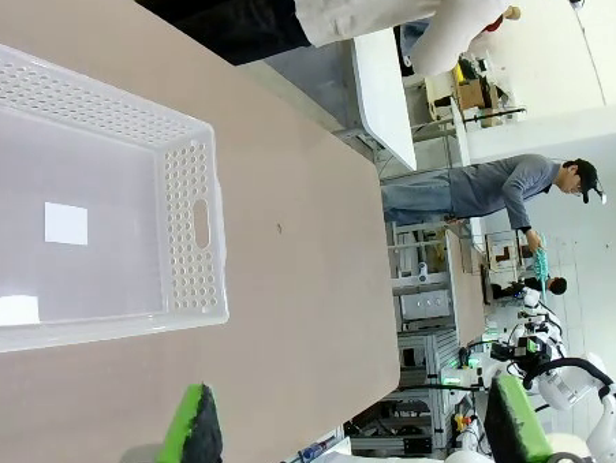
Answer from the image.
(1) Could you estimate how far the spot at (2,362) is from the camera, in centimeters? Round it.
Solution: 33
(2) Say whether the spot at (566,109) is located less than 500 cm from the camera that shot this. True or false?
Solution: true
(3) Depth reading at the spot at (339,460), in centimeters? Round it.
Solution: 107
(4) Who's closer to the camera, the spot at (600,213) or the spot at (323,150)?
Solution: spot at (323,150)
